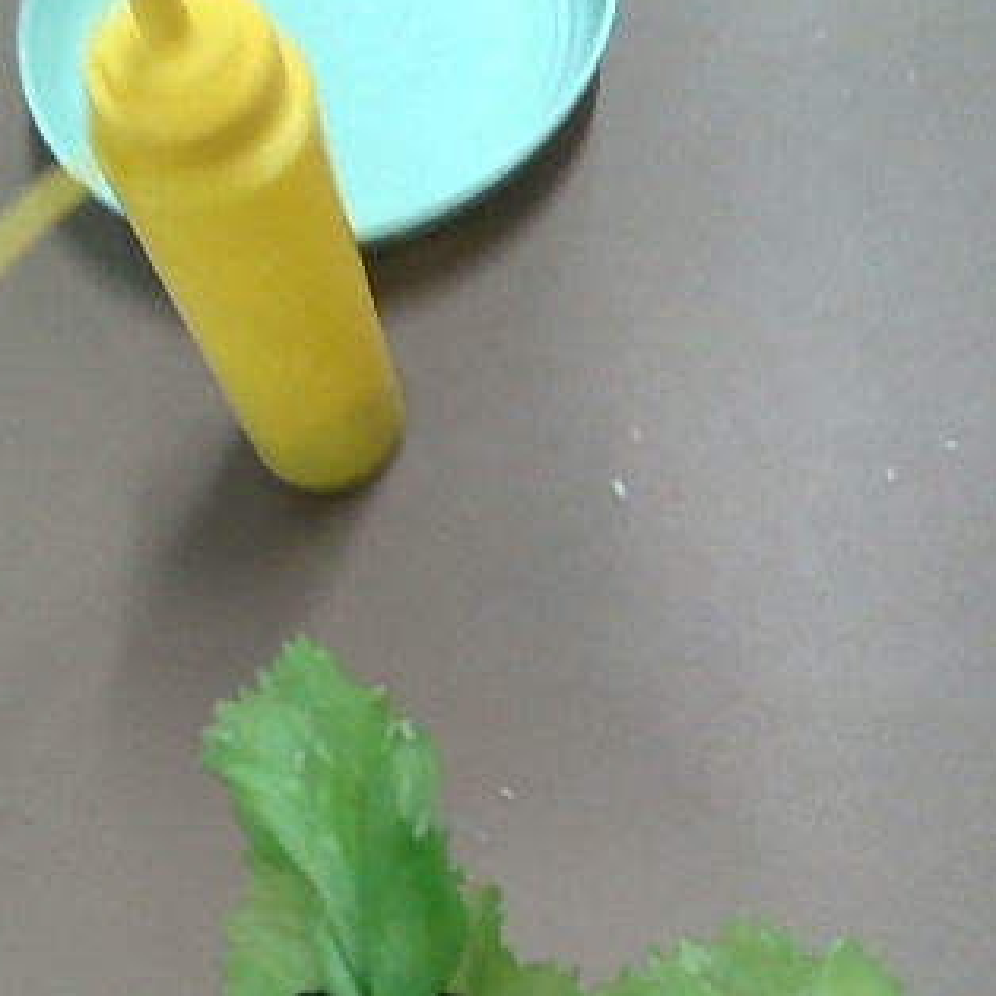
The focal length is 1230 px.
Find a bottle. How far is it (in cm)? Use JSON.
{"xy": [207, 131], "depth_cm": 22.9}
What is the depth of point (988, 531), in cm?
34.2
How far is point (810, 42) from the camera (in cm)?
40.1
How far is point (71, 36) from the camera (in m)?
0.413
